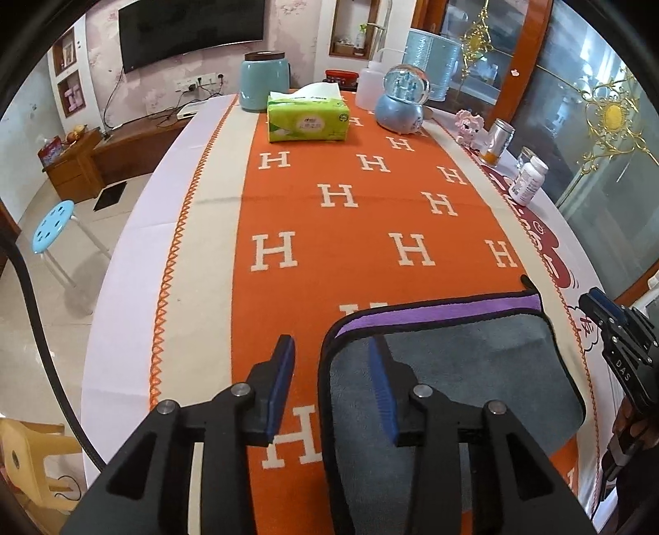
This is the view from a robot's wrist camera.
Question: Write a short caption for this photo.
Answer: A gripper reaches over a dining table dressed with a patterned runner.

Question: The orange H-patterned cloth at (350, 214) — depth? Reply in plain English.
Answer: About 29.2 cm from the camera.

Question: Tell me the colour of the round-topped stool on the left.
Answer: Light blue

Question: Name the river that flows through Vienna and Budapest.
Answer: The Danube flows through both Vienna and Budapest.

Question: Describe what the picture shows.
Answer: A wide-angle view from a gripper shows a table with a patterned cloth, a grey pouch-like item, a tissue box and various containers, with a wall-mounted TV and stools in the room beyond.

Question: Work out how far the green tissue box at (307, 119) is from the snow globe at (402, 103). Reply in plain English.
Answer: About 20.7 cm.

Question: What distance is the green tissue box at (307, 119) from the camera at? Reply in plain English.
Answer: It's about 34.5 cm away.

